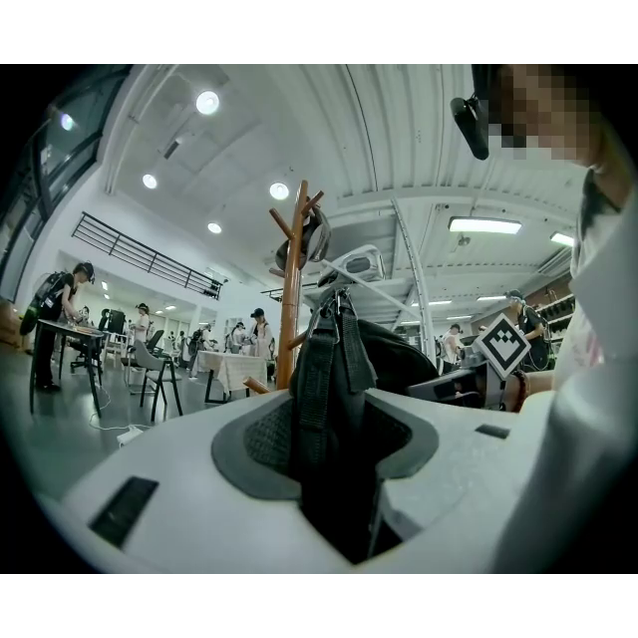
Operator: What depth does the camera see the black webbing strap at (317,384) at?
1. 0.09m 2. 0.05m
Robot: 1
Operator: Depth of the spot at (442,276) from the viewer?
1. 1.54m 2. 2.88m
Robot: 2
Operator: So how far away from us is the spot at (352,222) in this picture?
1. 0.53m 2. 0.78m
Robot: 2
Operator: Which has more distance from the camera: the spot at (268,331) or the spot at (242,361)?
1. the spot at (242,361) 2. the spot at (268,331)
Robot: 2
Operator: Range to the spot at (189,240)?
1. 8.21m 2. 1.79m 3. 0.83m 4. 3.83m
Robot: 4
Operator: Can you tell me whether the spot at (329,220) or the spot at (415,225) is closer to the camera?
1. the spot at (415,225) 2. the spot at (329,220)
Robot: 2
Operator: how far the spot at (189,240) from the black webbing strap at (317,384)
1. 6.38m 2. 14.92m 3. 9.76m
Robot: 1
